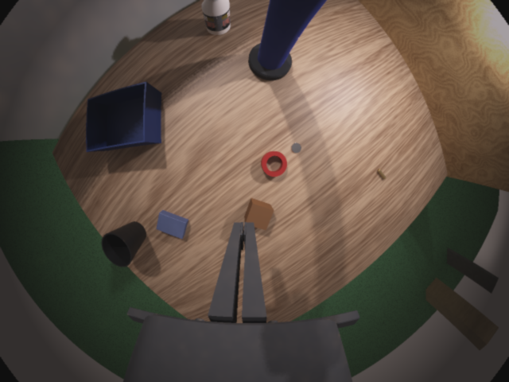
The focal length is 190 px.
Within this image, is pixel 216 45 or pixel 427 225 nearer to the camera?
pixel 216 45

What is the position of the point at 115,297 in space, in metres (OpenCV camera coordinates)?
(-1.302, 0.996, 1.234)

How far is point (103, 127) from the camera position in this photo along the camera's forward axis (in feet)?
1.02

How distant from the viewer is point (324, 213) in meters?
0.41

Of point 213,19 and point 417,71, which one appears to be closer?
point 213,19

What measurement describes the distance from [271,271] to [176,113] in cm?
41.8

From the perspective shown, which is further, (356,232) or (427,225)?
(427,225)

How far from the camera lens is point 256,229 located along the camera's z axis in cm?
40.6

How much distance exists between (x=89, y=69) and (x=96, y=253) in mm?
1498

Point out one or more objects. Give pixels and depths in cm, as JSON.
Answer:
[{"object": "cup", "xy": [119, 247], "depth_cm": 33.2}, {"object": "bin", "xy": [124, 119], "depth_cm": 32.7}, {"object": "bottle", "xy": [216, 16], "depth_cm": 24.1}, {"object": "coin", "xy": [296, 147], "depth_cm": 37.5}, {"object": "cube", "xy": [258, 214], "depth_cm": 35.3}, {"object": "box", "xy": [172, 223], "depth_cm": 36.5}]

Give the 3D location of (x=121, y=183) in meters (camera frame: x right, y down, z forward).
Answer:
(-0.305, -0.019, 0.358)

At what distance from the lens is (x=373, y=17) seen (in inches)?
12.17

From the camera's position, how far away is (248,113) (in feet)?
1.17

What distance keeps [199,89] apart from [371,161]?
42.7 cm

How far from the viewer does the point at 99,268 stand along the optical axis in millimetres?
1164

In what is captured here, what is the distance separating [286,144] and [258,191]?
0.12 meters

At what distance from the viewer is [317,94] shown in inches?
14.01

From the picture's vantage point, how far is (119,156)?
1.134 ft
